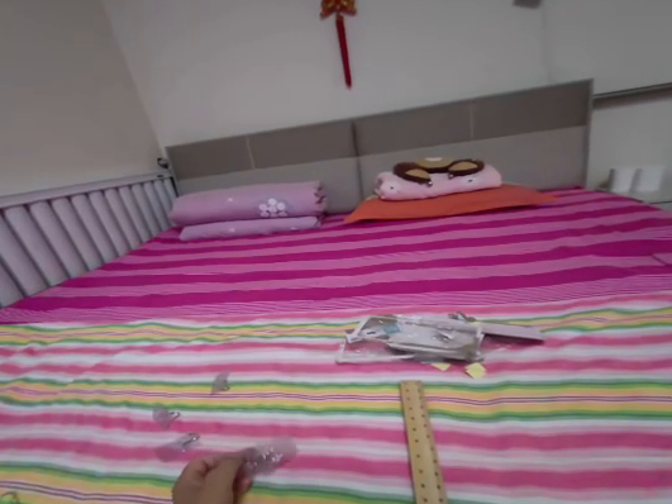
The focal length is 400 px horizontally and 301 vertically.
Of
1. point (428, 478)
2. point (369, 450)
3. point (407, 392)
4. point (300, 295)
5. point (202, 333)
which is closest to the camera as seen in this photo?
point (428, 478)

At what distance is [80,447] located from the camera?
1.661ft

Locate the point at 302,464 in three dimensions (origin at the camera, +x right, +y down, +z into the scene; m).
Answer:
(-0.040, 0.341, 0.445)

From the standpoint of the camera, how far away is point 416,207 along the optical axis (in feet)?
5.548

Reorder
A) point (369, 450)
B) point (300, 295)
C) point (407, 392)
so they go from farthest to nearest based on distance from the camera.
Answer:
point (300, 295)
point (407, 392)
point (369, 450)

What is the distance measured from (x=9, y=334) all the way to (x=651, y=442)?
1278 millimetres

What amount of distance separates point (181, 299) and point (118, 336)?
23.3cm

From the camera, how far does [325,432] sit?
50.3 cm

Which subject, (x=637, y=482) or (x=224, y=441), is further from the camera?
(x=224, y=441)

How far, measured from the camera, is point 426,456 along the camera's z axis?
1.427 feet

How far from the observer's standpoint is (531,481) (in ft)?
1.362

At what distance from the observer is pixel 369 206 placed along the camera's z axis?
1.746 metres

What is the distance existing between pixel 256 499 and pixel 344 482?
0.102 metres

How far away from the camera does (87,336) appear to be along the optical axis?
34.41 inches

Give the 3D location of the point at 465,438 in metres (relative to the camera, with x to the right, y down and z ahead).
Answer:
(0.158, 0.306, 0.478)

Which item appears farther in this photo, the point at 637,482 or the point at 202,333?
the point at 202,333

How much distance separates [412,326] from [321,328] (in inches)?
7.82

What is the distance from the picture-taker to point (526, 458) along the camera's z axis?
1.461 ft

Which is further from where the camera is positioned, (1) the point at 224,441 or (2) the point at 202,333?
(2) the point at 202,333

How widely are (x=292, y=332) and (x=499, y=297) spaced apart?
1.499ft

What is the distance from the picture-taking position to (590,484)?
1.338 feet

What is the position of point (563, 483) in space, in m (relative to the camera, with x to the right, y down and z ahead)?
(0.238, 0.324, 0.411)

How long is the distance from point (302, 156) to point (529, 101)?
1.062 meters
